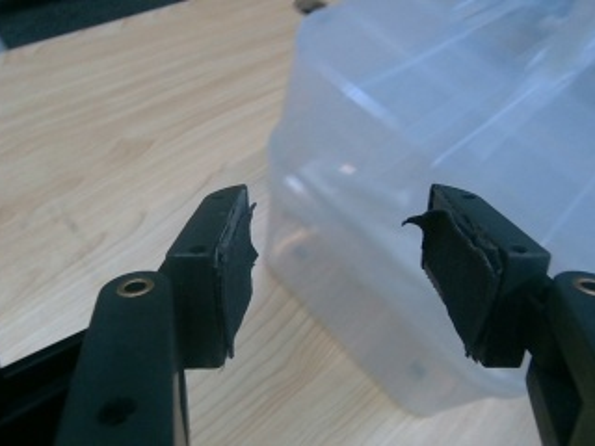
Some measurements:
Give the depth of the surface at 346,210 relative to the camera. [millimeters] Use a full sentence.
The image puts the surface at 346,210 at a depth of 201mm.
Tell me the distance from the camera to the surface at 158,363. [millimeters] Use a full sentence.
The camera is separated from the surface at 158,363 by 57mm.
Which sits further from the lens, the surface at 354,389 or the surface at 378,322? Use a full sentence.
Between the surface at 378,322 and the surface at 354,389, the greater distance from the camera belongs to the surface at 354,389.
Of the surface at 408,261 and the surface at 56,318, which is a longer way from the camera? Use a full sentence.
Comparing the surface at 56,318 and the surface at 408,261, the more distant object is the surface at 56,318.
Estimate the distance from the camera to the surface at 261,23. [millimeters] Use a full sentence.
The camera is separated from the surface at 261,23 by 496mm.
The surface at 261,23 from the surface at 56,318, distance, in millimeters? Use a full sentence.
The estimated distance from the surface at 56,318 to the surface at 261,23 is 400mm.
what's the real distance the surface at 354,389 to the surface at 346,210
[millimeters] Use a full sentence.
The vector from the surface at 354,389 to the surface at 346,210 has a length of 135mm.
